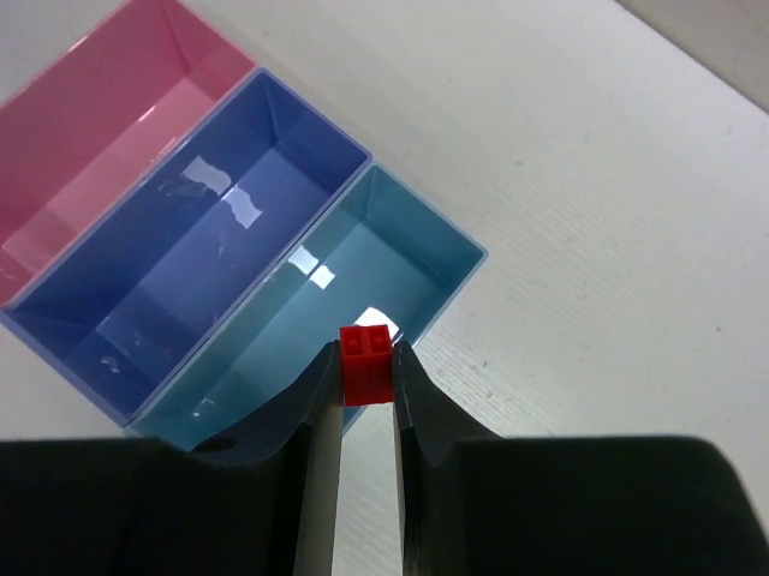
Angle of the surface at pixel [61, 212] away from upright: 89°
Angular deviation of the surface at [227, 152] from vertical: 1°
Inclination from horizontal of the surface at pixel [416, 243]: 87°
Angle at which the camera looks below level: 77°
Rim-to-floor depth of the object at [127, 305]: 69 millimeters
